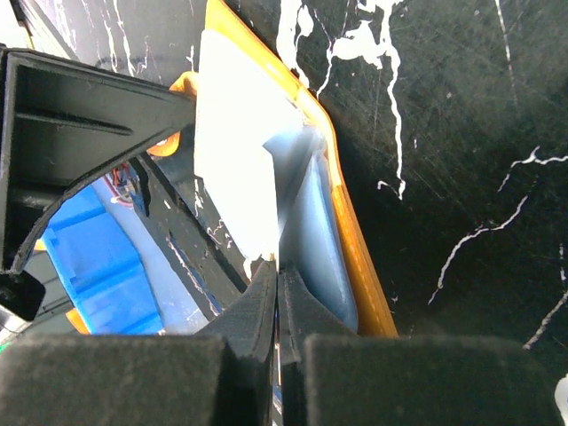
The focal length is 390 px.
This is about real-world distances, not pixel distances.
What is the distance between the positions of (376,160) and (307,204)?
27mm

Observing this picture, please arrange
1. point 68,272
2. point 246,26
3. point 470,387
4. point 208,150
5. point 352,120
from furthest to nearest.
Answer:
point 68,272 → point 208,150 → point 246,26 → point 352,120 → point 470,387

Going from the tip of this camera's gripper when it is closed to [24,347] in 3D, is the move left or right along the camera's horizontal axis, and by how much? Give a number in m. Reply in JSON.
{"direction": "left", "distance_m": 0.020}

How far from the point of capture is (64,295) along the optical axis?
2253mm

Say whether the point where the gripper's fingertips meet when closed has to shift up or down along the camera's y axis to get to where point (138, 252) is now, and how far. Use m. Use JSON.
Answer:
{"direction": "down", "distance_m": 0.042}

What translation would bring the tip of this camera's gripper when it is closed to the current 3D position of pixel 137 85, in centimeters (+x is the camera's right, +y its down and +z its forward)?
(-6.8, -8.1, 3.4)

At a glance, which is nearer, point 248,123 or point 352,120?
point 352,120

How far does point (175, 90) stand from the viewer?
0.693 feet

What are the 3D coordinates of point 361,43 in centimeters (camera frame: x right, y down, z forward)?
(2.2, -4.9, 11.1)

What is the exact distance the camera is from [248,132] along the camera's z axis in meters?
0.17

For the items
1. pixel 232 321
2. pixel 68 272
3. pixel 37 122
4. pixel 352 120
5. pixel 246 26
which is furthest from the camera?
pixel 68 272

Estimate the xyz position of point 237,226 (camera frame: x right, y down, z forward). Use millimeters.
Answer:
(-24, 7, 202)

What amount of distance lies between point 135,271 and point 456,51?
0.60 meters

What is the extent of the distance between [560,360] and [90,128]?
0.20 metres

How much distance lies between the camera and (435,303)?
5.09 inches

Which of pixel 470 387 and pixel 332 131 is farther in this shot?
pixel 332 131

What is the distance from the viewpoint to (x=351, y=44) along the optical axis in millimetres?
114

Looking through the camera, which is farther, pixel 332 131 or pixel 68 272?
pixel 68 272

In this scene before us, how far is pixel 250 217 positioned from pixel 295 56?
80mm

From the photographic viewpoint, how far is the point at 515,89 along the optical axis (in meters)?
0.08

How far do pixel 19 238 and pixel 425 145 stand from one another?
0.607 feet

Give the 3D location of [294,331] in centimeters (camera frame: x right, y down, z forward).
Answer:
(0.2, 2.4, 7.9)

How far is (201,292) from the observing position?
0.38m

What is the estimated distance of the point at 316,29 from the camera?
0.401ft

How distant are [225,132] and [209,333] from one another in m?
0.12

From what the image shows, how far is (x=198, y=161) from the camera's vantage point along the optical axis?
8.47 inches

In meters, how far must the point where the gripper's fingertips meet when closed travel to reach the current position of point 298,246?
0.02
